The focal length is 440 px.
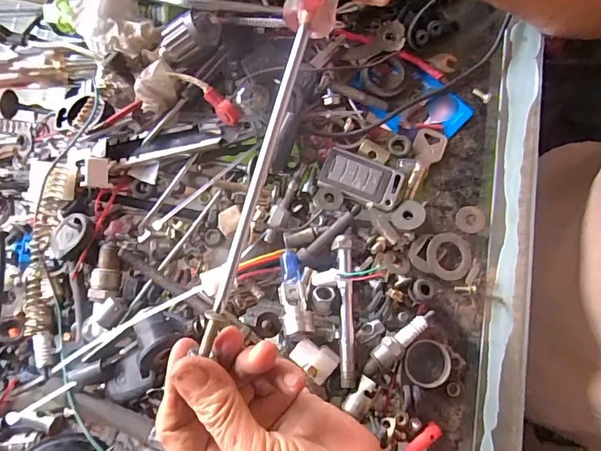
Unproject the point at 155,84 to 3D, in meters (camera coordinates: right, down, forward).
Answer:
(-0.101, -0.098, 0.306)

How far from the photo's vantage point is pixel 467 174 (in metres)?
0.330

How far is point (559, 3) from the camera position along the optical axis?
318mm

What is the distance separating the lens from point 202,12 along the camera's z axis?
31.2 cm

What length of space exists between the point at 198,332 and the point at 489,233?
0.216 metres

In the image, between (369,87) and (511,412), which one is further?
(369,87)

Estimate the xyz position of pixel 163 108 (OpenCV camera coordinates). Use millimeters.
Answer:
(-98, -84, 316)

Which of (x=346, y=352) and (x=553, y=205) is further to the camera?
(x=553, y=205)

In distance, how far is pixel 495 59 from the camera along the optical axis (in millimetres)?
346

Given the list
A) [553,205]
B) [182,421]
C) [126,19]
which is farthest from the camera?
[553,205]

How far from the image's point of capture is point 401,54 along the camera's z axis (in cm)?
33.6

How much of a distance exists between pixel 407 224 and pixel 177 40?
0.205 meters

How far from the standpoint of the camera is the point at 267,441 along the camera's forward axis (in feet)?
0.648

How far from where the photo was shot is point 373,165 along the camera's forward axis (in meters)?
0.321

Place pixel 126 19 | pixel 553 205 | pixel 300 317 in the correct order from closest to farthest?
pixel 300 317 → pixel 126 19 → pixel 553 205

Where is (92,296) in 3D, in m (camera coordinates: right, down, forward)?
(-0.139, 0.047, 0.295)

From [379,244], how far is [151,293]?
0.161m

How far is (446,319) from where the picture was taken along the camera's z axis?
30.4 cm

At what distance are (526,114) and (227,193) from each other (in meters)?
0.237

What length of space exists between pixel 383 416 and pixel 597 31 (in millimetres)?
344

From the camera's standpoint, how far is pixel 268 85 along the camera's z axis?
1.073 ft

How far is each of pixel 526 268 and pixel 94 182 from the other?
0.313m
